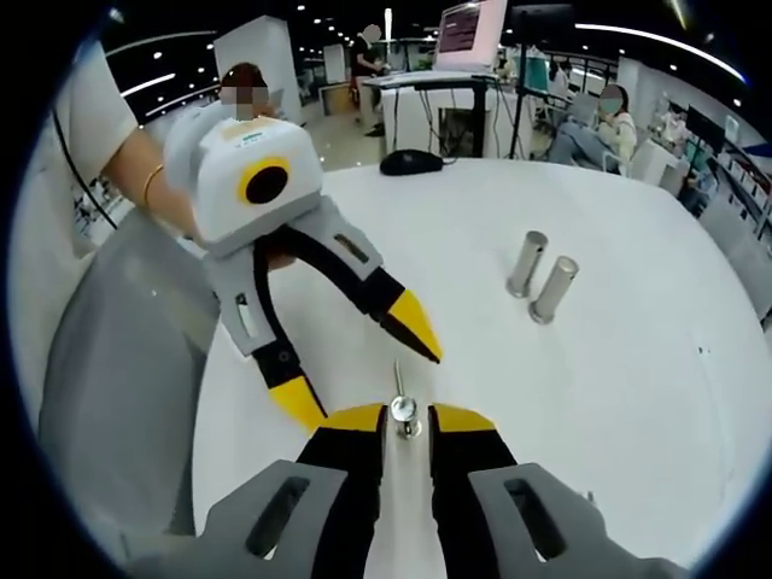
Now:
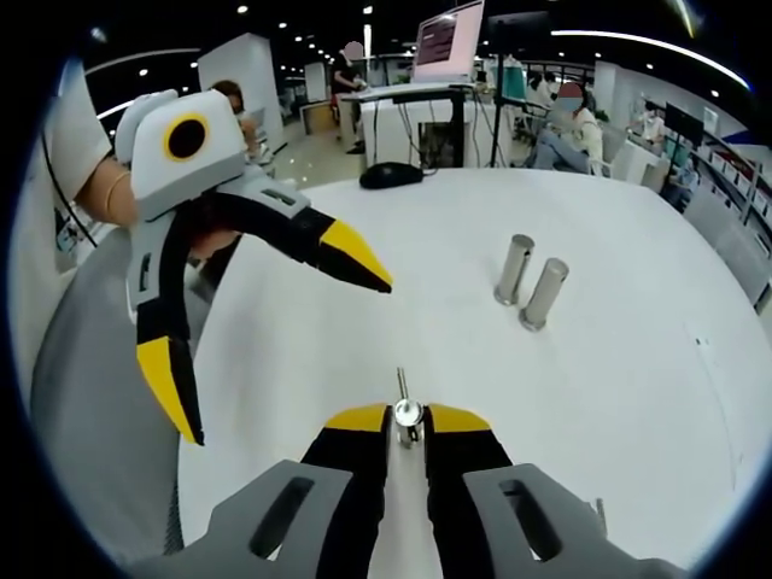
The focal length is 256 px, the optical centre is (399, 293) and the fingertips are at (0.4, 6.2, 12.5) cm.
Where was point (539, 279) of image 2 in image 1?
[550, 275]
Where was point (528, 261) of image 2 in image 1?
[541, 256]
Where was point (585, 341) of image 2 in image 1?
[589, 339]
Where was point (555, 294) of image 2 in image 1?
[564, 291]
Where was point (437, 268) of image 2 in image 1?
[452, 258]
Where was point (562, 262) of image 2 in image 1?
[573, 261]
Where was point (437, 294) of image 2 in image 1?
[451, 284]
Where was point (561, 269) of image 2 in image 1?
[571, 268]
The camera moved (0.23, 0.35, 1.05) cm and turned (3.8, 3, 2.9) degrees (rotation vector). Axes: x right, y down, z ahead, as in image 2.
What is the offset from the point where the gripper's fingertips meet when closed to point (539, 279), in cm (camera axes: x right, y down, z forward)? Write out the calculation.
Match in image 1: (550, 275)
Lens distortion: too large to triangulate
Depth by eye ≈ 17.6 cm
Right of the camera ≈ 10.7 cm
Down from the camera ≈ -1.1 cm
From the fingertips = (right, down, depth) - fingertips = (10.7, -1.1, 17.6) - (0.4, 6.2, 12.5) = (10.3, -7.3, 5.1) cm
Is that point where the fingertips would close? no
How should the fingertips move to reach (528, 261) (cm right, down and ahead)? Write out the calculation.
Match in image 1: (541, 256)
Lens distortion: too large to triangulate
Depth by eye ≈ 18.5 cm
Right of the camera ≈ 10.3 cm
Down from the camera ≈ -2.6 cm
From the fingertips = (right, down, depth) - fingertips = (10.3, -2.6, 18.5) - (0.4, 6.2, 12.5) = (9.9, -8.8, 6.0) cm
Is that point where the fingertips would close? no
